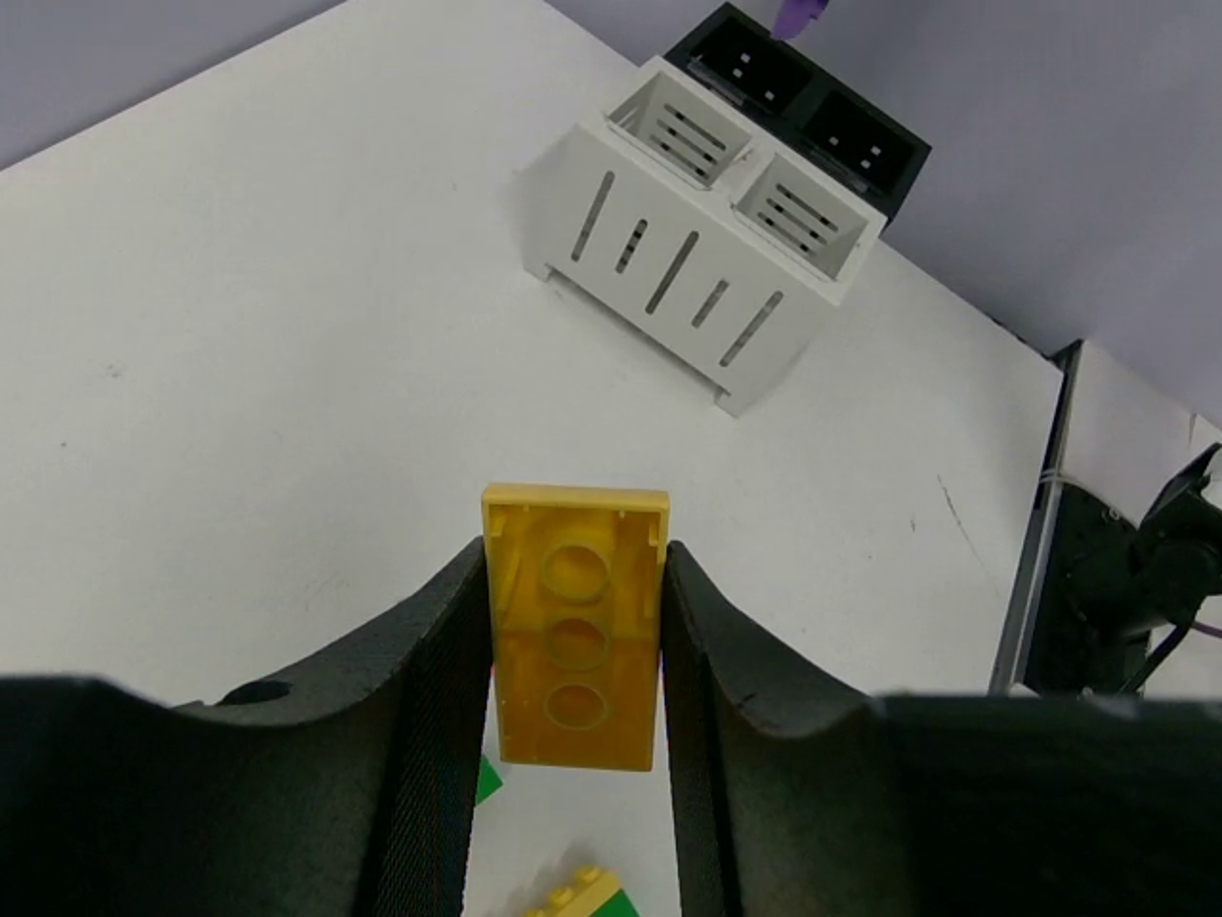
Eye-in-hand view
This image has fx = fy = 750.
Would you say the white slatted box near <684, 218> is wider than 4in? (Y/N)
Y.
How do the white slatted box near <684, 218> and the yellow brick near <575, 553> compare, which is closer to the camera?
The yellow brick.
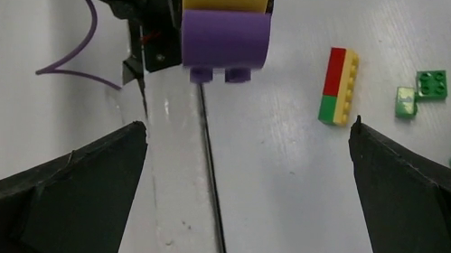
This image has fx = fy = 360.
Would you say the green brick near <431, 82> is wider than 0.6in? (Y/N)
Y.
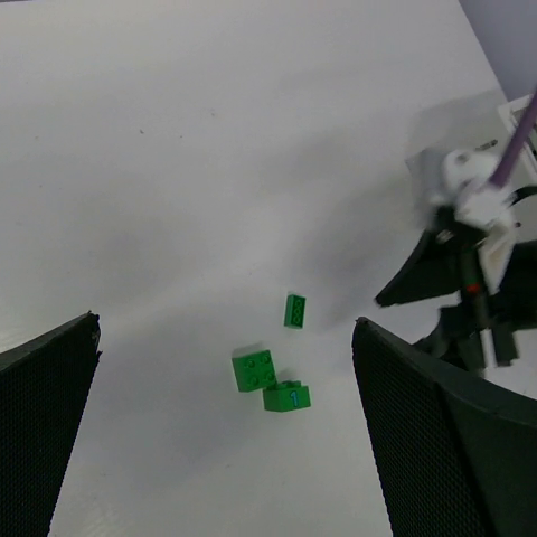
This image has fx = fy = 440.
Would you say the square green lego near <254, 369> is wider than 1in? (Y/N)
Y.
